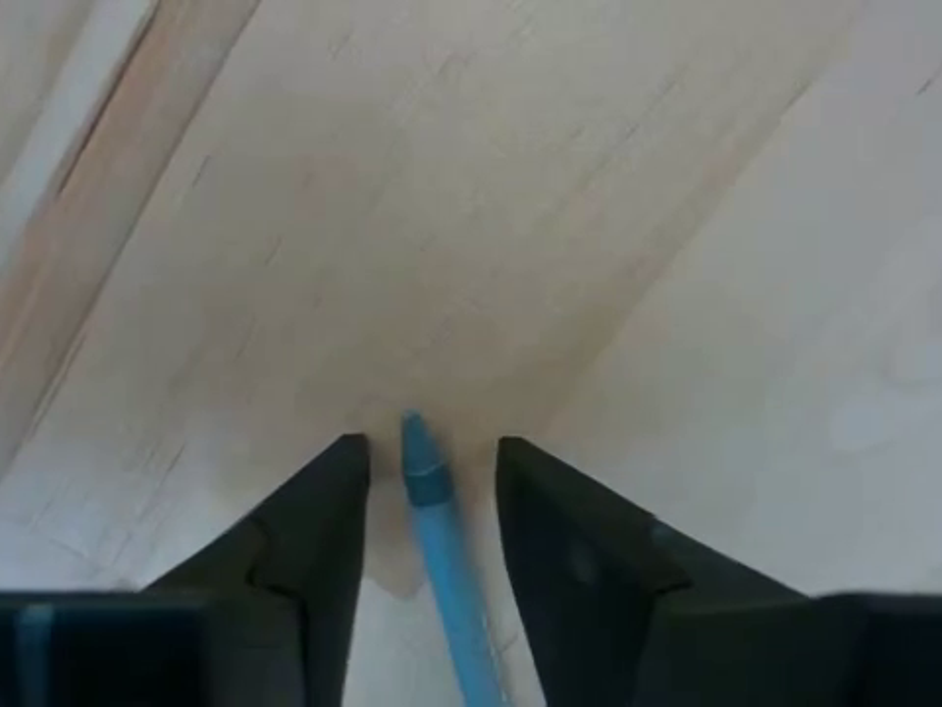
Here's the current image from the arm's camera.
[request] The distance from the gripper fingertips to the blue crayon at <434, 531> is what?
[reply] About 0.4 in
